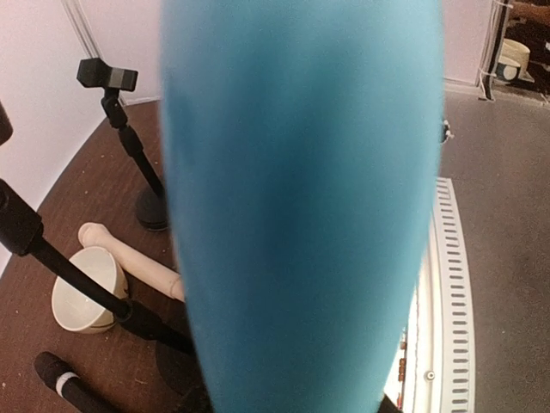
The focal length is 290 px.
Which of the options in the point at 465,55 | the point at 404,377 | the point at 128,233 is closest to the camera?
the point at 404,377

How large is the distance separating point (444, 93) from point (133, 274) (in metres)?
0.67

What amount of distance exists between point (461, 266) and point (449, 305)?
0.06m

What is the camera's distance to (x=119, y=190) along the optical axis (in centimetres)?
48.7

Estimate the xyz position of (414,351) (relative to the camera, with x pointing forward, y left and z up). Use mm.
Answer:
(260, -139, -143)

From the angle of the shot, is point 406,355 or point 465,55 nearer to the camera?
point 406,355

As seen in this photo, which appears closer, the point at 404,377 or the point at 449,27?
the point at 404,377

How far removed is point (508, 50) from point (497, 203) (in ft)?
1.71

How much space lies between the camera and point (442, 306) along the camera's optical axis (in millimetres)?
281

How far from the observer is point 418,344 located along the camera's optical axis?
0.863ft

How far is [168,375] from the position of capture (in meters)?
0.27

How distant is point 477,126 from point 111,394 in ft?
2.38

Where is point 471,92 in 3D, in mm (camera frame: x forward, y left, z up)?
(515, -425, 275)

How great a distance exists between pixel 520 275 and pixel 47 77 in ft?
3.34

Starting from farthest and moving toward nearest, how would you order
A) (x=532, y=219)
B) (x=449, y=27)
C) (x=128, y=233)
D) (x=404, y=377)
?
(x=449, y=27), (x=128, y=233), (x=532, y=219), (x=404, y=377)

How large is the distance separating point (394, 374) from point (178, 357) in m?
0.23

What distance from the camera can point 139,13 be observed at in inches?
21.42

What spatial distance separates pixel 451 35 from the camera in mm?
466

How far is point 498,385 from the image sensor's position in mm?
212

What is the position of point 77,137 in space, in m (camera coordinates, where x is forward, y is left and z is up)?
(0.638, 0.560, 0.213)

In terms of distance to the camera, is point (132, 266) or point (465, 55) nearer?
point (132, 266)

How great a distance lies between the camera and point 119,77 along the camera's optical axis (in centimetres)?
28.1

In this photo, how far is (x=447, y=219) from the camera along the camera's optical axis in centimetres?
34.6
